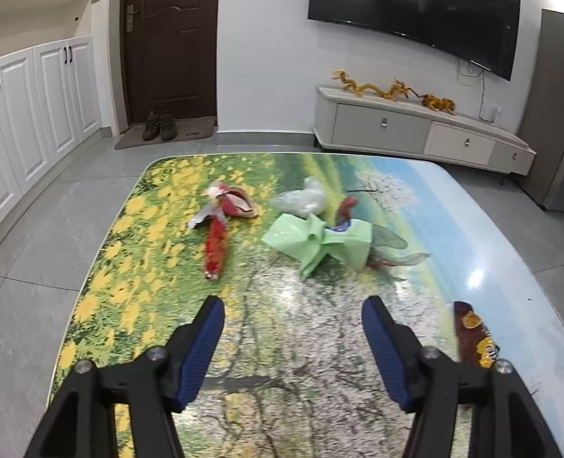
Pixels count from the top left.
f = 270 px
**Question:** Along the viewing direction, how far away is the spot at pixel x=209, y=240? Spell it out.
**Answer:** Twenty-five centimetres

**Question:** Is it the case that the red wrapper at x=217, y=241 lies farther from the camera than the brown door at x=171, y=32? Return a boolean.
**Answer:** False

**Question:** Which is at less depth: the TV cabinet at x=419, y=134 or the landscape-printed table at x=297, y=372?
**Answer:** The landscape-printed table

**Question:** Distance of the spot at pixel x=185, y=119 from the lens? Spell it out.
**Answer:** Two hundred five centimetres

